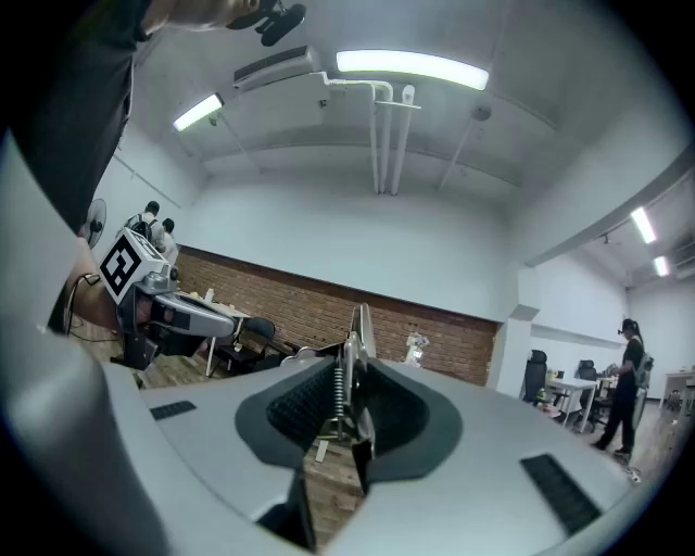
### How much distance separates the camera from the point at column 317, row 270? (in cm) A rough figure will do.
186

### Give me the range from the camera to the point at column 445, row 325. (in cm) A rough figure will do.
168

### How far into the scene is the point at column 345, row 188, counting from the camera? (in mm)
2135

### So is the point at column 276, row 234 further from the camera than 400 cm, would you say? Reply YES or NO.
NO.

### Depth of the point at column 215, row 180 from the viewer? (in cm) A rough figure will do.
270

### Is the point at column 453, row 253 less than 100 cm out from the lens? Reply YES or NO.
NO.

